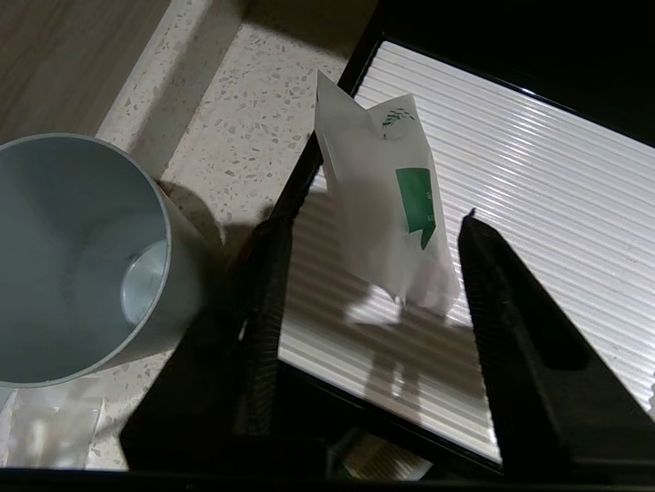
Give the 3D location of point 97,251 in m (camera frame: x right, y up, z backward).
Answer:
(-0.106, -0.003, -0.208)

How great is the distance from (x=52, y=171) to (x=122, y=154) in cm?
3.3

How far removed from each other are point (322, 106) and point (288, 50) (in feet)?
0.456

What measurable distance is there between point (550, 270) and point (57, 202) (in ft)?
0.620

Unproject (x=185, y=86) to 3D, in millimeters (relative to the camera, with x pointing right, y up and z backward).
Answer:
(-76, 86, -241)

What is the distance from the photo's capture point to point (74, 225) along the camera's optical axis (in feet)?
0.600

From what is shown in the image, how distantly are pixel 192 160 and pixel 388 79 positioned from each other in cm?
12.4

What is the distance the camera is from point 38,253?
172mm

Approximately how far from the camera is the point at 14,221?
0.153m

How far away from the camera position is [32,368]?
0.455 feet

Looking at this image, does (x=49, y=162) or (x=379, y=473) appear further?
(x=379, y=473)

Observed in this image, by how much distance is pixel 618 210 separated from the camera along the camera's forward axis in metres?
0.177

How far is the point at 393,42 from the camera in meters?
0.196

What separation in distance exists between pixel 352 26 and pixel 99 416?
0.860ft

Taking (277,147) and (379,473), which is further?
(277,147)

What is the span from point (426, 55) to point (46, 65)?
0.153m

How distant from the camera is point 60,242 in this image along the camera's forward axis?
7.15 inches

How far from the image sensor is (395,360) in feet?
0.548

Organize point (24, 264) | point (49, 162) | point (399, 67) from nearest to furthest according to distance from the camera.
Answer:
point (49, 162)
point (24, 264)
point (399, 67)

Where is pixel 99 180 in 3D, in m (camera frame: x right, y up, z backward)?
(-0.081, 0.023, -0.160)

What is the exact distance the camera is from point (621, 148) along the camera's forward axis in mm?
182

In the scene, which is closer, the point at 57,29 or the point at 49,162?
the point at 49,162

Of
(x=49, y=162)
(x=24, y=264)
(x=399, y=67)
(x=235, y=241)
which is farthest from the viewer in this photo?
(x=235, y=241)
